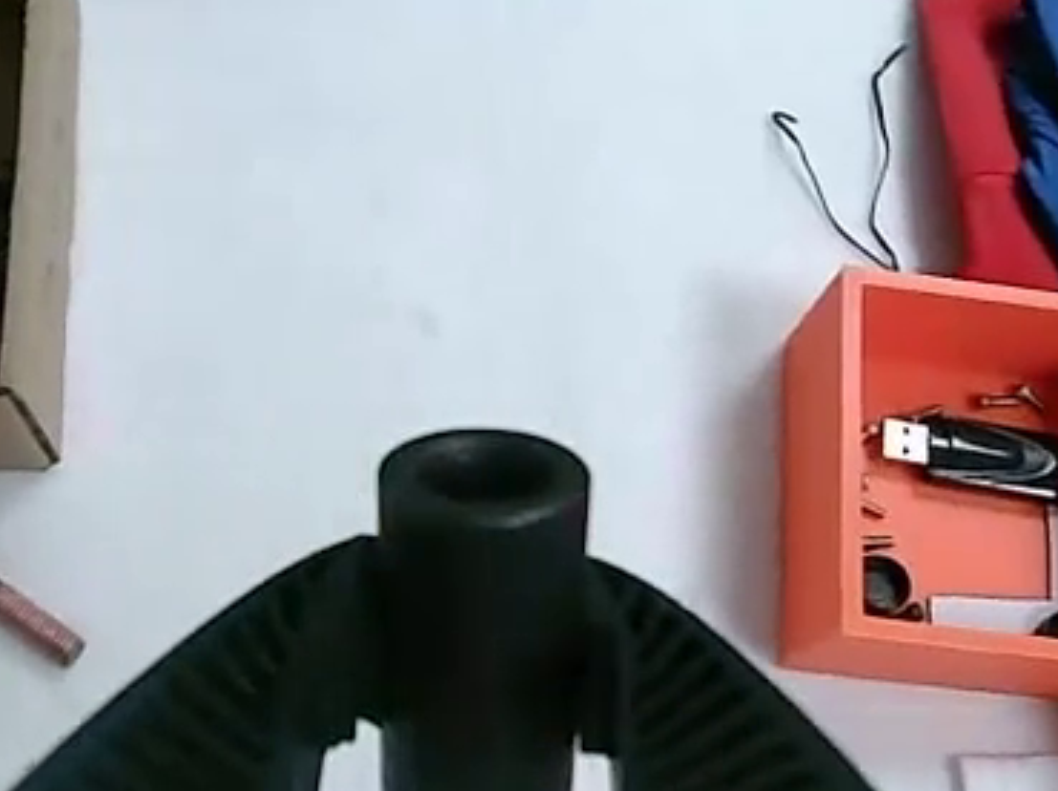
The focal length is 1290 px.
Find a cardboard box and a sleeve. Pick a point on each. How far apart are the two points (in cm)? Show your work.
Cardboard box: at (38, 93), depth ≈ 34.4 cm
Sleeve: at (480, 706), depth ≈ 13.0 cm
Offset across the image ≈ 16.8 cm
Depth offset = 34.4 - 13.0 = 21.4 cm
Total distance = √(offset across the image² + depth offset²) = √(16.8² + 21.4²) = 27.2 cm
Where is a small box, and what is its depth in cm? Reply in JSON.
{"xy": [815, 494], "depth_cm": 35.0}
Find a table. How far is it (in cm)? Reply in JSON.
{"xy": [440, 147], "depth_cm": 40.9}
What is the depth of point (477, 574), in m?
0.12
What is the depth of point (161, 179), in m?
0.40
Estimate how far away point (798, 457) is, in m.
0.37
